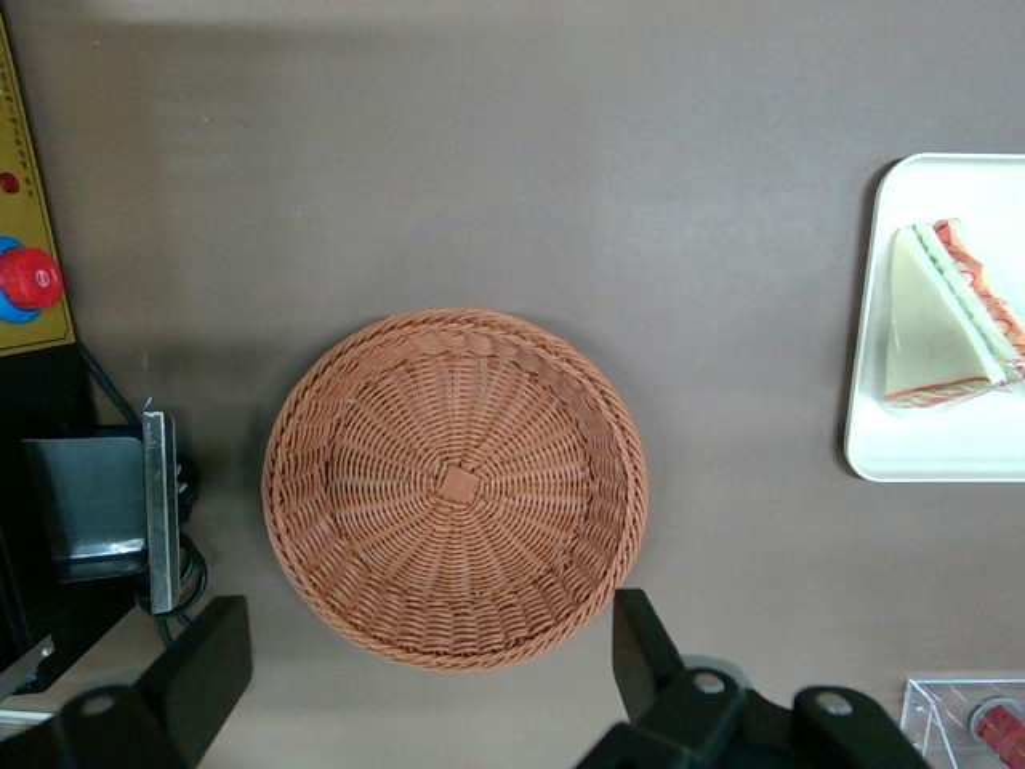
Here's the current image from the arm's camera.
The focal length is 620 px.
breadth of the reddish-brown basket (centimeters):
29.0
